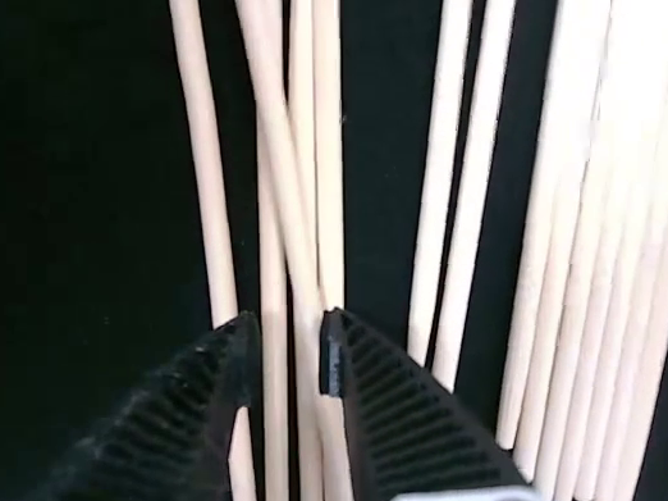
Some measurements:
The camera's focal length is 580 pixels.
estimated depth of pixel <36, 401> = 5.2 inches.
pixel <67, 428> depth (from camera) = 5.3 inches.
pixel <466, 32> distance from viewpoint = 5.0 inches.
pixel <62, 410> depth estimate = 5.2 inches.
nearest to cam (pixel <539, 328>|pixel <14, 113>) = Pixel <14, 113>.
pixel <452, 113> z-depth = 5.2 inches.
real distance pixel <62, 410> to pixel <466, 32> = 4.9 inches.
